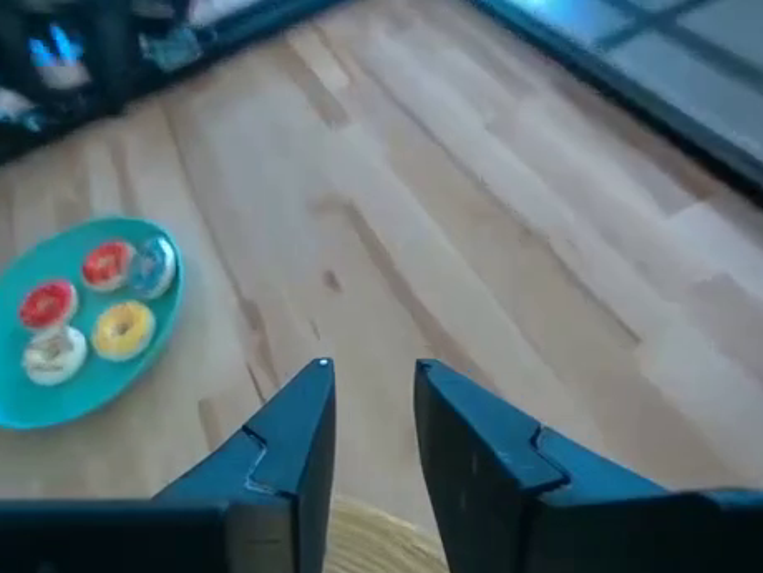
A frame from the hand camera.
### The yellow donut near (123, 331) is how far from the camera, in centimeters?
41.0 cm.

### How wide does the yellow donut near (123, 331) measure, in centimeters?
4.8 cm.

